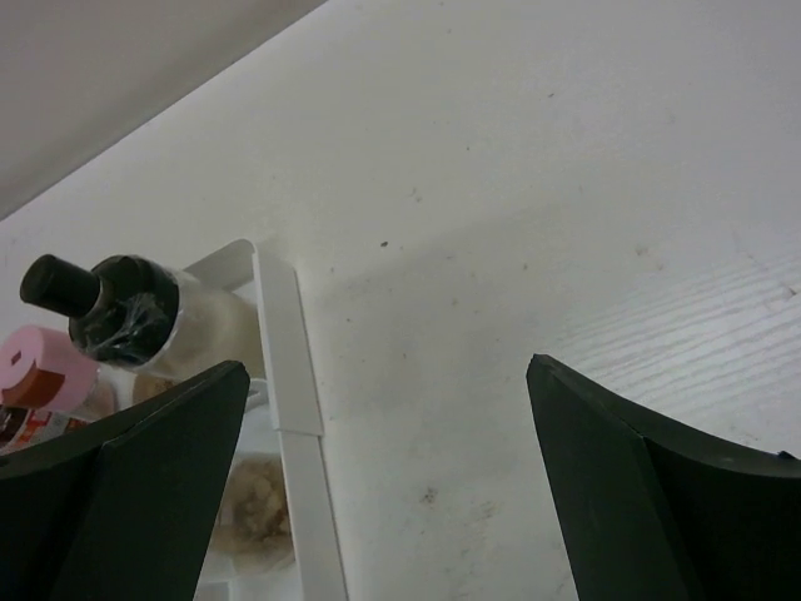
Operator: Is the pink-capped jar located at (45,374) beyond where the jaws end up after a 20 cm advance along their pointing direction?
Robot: No.
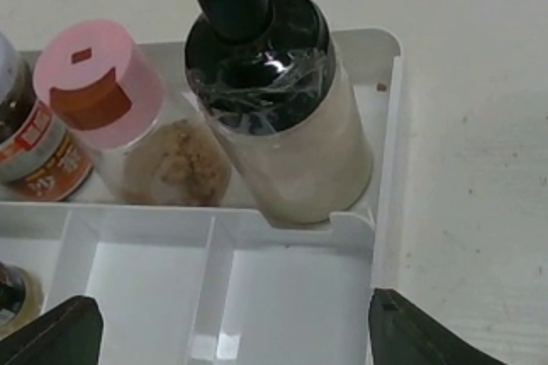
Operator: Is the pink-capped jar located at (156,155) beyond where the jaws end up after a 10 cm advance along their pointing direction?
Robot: Yes.
